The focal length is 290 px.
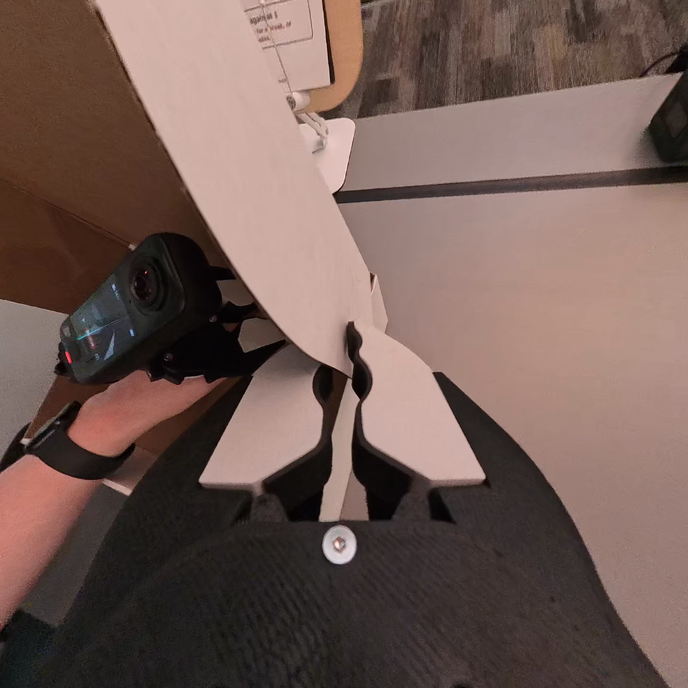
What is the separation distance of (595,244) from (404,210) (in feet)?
0.729

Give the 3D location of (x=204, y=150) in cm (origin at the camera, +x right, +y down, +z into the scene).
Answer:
(-3.0, -4.2, 6.2)

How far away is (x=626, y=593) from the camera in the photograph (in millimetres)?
223

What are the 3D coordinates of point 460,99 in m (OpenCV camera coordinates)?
(0.576, -1.212, 1.429)

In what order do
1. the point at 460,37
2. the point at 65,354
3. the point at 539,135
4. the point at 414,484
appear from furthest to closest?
the point at 460,37 → the point at 539,135 → the point at 65,354 → the point at 414,484

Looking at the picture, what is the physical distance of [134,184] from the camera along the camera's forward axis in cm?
19.5

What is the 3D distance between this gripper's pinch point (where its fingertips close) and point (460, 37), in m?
2.304

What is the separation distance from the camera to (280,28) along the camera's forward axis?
10.89 inches

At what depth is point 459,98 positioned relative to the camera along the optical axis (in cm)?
143.2

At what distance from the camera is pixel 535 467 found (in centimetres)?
6.6

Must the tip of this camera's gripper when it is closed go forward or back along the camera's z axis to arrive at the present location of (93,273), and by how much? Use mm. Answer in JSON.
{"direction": "forward", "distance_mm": 167}

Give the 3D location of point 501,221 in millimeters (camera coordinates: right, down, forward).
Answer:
(195, -151, 356)

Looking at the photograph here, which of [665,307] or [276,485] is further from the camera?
[665,307]

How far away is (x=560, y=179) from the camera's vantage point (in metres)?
0.357

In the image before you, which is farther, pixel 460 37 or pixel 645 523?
pixel 460 37

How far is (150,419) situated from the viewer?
0.229m

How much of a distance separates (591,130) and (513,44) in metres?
1.750

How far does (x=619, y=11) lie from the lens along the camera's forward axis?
1.363 metres

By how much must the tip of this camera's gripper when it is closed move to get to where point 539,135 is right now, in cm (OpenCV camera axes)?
(26.2, -27.1, 24.1)

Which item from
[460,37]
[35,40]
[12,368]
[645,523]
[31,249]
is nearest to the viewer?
[35,40]

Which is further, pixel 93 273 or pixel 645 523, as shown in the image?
pixel 93 273

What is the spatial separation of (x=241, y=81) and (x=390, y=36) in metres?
2.477

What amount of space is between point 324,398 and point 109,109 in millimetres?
170

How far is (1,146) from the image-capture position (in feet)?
0.583

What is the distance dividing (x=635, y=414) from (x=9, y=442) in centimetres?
77.6

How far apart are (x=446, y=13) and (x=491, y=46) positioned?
1.541 feet

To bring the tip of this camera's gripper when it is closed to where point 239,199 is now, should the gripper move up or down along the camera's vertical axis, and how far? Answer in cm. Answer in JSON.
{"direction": "up", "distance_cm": 2.8}
